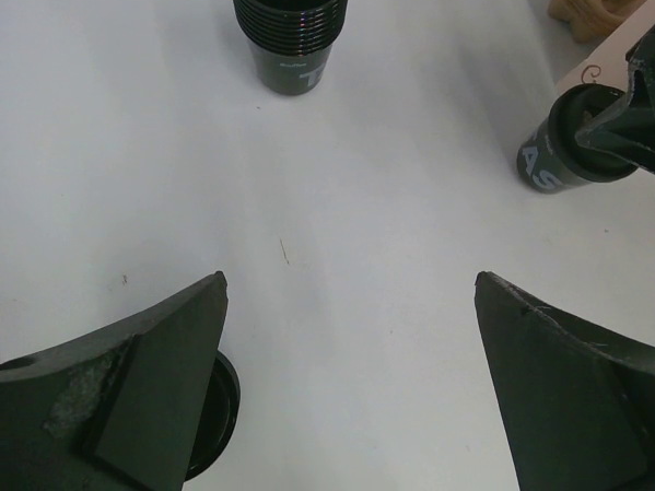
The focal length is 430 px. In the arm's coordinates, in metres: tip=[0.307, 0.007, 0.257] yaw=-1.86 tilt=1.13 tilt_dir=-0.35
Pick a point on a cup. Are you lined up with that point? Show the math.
Cup: pixel (310, 15)
Where the gripper would land if it went straight down: (317, 316)
Offset right in the picture ~ -0.015 m
Offset up in the picture ~ 0.203 m
Picture right, in the arm's axes = (cos(yaw), sin(yaw)) = (cos(-1.86), sin(-1.86)) = (-0.285, -0.958)
Picture up, in the arm's axes = (-sin(yaw), cos(yaw)) = (0.958, -0.285)
Move = offset right * picture right + offset up * picture up = -0.015 * (-0.285, -0.958) + 0.203 * (0.958, -0.285) = (0.199, -0.043) m
Goal = tip + move = (0.307, 0.007) + (0.199, -0.043) = (0.506, -0.036) m
Distance to move = sqrt(0.199**2 + (-0.043)**2) = 0.204 m
Lined up (within 0.02 m)? 0.204 >= 0.02, so no
